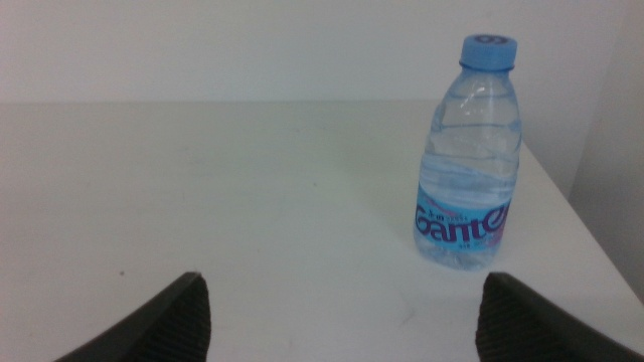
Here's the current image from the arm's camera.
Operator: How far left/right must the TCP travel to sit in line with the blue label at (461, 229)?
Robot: right: 4 in
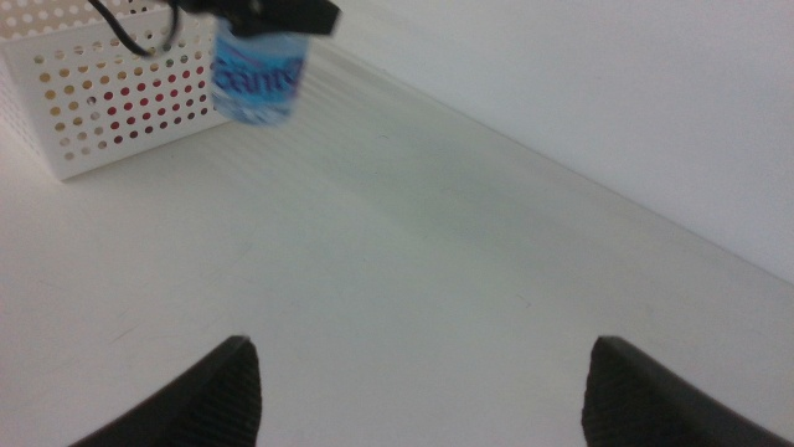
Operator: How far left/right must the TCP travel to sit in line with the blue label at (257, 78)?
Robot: left: 4 in
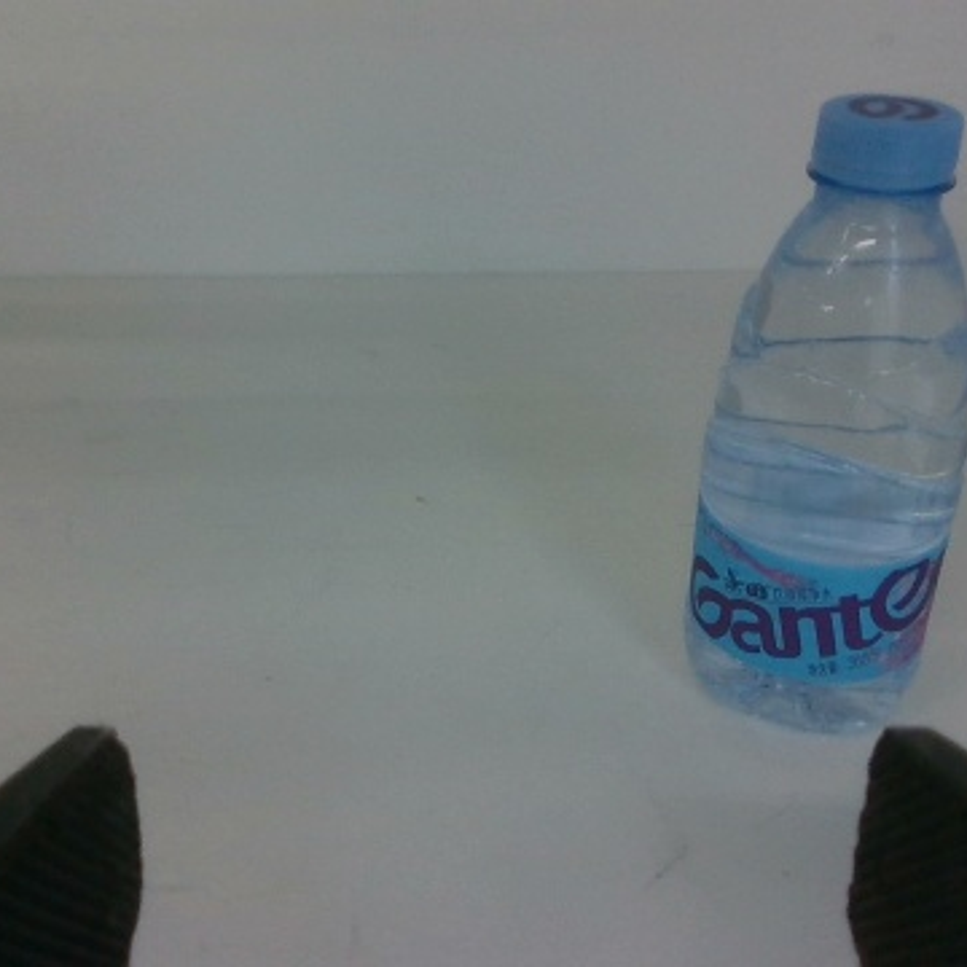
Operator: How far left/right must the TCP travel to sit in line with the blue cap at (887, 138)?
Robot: right: 3 in
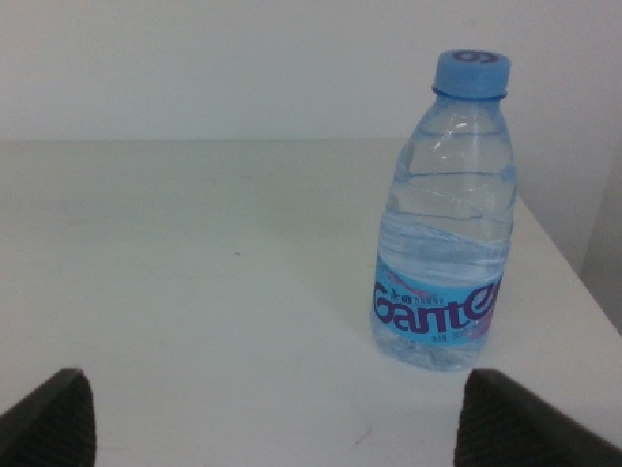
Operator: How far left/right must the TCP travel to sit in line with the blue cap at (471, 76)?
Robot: right: 3 in
